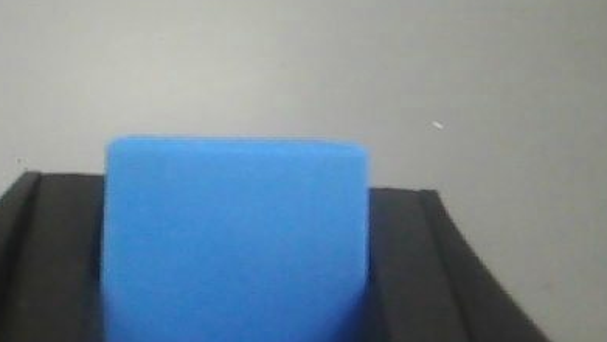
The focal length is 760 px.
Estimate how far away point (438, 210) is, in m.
0.107
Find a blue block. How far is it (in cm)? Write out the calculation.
Location: (235, 279)
Endpoints: (103, 277), (367, 277)
Apparent size = 367 - 103 = 264 px
Physical size ≈ 3.3 cm
Depth = focal length · physical size / apparent size = 760 · 3.3 / 264 = 9.5 cm
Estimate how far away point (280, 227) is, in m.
0.096
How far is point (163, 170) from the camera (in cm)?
9.5
